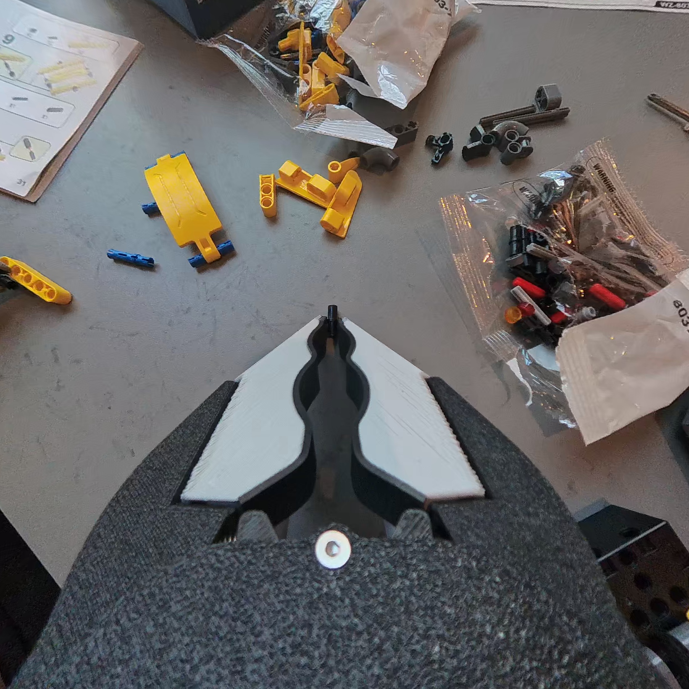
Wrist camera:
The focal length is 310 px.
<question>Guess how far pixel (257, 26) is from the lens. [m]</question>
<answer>0.205 metres</answer>
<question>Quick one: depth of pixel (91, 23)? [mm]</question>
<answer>204 millimetres</answer>
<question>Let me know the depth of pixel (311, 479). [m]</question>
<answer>0.073 metres</answer>
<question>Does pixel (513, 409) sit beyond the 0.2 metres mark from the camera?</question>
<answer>No</answer>
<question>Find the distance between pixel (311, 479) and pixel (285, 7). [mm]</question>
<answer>252 millimetres</answer>
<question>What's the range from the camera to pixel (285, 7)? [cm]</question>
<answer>18.1 centimetres</answer>
